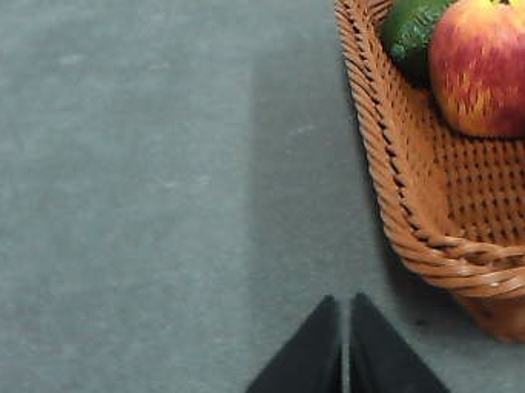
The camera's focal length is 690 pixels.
Q1. If this photo were flipped horizontally, which side would the red-yellow apple be on, right or left?
A1. left

Q2. Counting pixel columns from the left edge, does the red-yellow apple come before the middle column?
A2. no

Q3. Is the brown wicker basket near (x=459, y=223) neither left of the centre nor in the exact middle of the photo?
A3. yes

Q4. For a person standing where the camera is and facing the same way, which hand, right or left, is farther from the brown wicker basket near (x=459, y=223)?
A4. left

